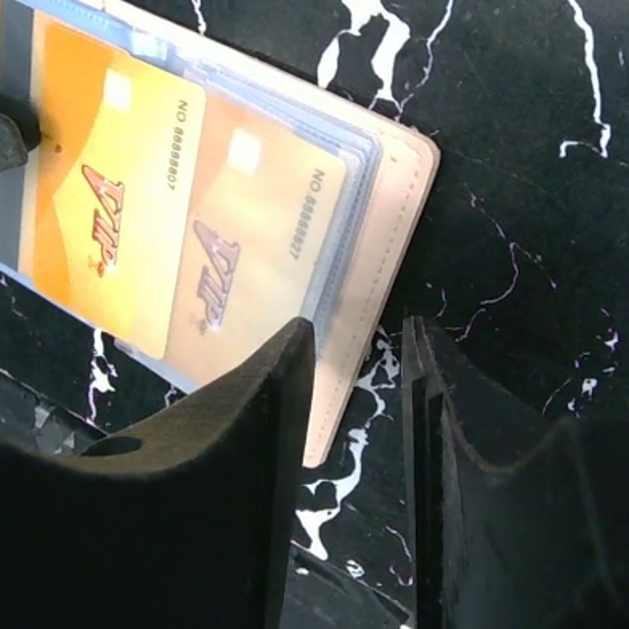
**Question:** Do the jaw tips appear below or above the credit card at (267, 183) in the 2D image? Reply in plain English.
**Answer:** In the 2D image, the jaw tips are below the credit card at (267, 183).

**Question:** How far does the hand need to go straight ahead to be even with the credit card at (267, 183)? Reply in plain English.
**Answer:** Along the tool axis, the credit card at (267, 183) sits beyond the tool tip by 3.8 cm.

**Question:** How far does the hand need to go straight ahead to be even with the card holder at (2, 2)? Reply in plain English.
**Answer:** Along the tool axis, the card holder at (2, 2) sits beyond the tool tip by 9.0 cm.

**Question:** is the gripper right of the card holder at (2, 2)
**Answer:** yes

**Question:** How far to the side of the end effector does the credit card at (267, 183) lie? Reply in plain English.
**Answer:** The side-to-side move that centers the gripper on the credit card at (267, 183) is 2.4 cm to the left.

